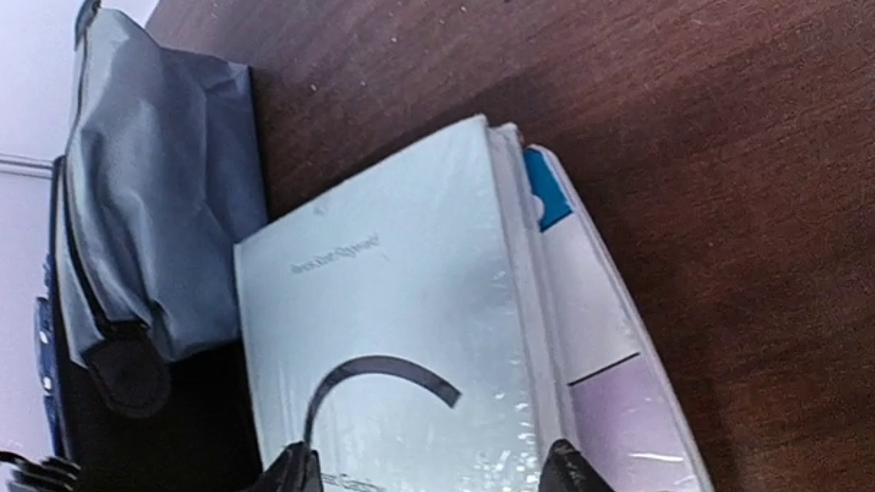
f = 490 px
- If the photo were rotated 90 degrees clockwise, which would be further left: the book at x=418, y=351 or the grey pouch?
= the book
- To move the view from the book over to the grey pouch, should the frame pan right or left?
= left
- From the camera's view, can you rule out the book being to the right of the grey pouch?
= no
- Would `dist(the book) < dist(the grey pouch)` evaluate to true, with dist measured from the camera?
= yes
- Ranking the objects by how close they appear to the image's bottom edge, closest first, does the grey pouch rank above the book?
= no
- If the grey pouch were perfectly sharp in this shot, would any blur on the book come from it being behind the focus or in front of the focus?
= in front of the focus
